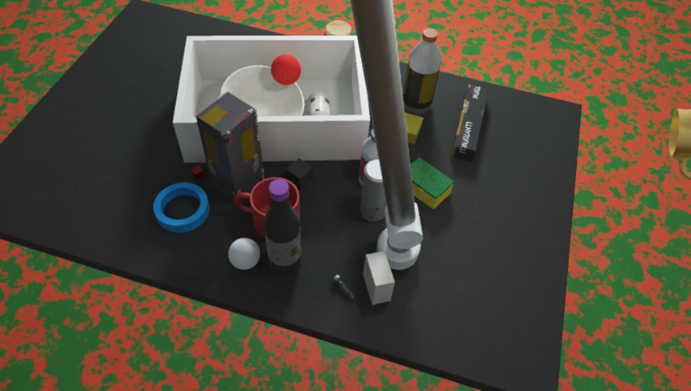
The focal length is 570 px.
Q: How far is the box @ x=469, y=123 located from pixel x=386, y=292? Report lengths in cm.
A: ~46 cm
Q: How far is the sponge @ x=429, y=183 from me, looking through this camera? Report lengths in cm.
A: ~113 cm
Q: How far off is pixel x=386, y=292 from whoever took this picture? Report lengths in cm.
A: ~99 cm
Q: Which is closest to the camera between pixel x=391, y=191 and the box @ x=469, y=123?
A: Pixel x=391, y=191
